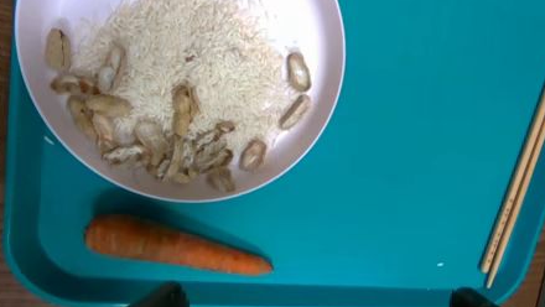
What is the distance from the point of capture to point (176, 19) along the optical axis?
0.822 ft

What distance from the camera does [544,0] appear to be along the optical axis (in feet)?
0.985

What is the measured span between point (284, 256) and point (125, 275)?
0.373 ft

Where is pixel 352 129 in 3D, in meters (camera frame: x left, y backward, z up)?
(-0.060, -0.298, 0.018)

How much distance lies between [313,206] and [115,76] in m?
0.162

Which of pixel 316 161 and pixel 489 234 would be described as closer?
pixel 316 161

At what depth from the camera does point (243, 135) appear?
10.85 inches

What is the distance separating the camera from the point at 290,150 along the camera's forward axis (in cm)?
27.8

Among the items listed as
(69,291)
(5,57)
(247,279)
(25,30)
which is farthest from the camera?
(247,279)

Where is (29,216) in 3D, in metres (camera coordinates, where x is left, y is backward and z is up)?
(0.150, -0.267, -0.039)

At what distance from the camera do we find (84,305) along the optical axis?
278 mm

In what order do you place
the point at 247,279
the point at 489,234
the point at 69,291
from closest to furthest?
the point at 69,291 → the point at 247,279 → the point at 489,234

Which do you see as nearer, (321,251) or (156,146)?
(156,146)

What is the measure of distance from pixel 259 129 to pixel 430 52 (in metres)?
0.143

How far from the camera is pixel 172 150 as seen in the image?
261 millimetres

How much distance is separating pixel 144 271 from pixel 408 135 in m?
0.220

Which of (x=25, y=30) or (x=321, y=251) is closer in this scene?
(x=25, y=30)

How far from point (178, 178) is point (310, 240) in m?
0.114

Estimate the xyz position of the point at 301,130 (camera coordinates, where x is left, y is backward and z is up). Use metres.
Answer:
(-0.021, -0.277, 0.016)

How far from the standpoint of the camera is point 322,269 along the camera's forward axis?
323 millimetres

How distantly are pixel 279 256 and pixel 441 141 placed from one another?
16.0 cm

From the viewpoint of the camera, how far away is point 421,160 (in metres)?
0.315

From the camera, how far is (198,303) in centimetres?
29.4
